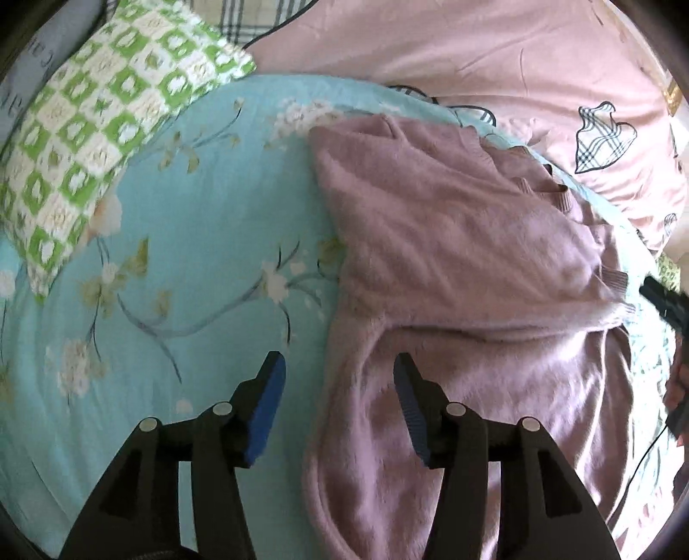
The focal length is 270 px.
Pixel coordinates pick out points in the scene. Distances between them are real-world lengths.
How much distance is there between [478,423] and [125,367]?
9.29 inches

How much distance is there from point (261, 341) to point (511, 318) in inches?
7.57

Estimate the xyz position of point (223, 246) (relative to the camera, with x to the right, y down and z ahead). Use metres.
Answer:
(-0.096, -0.034, 0.201)

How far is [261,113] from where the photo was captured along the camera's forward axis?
23.1 cm

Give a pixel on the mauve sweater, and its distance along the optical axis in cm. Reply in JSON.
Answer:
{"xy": [452, 241], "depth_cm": 19.5}

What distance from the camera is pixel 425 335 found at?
17.9cm

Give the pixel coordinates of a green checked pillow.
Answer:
[108, 112]

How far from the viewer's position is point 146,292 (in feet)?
0.591

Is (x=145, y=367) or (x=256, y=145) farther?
(x=256, y=145)

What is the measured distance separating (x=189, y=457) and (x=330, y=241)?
0.180 m

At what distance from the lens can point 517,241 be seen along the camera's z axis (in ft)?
0.668

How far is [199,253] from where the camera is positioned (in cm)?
19.6

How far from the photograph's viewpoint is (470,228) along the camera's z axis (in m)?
0.201

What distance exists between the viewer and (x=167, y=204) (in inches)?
7.73

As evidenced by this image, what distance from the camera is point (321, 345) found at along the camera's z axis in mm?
188

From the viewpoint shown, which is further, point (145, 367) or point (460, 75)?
point (460, 75)

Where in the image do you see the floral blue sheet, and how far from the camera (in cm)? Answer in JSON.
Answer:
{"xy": [172, 259], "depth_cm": 19.1}

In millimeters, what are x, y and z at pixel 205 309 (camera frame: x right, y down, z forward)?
(-105, 16, 188)

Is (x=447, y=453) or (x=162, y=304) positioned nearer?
(x=447, y=453)
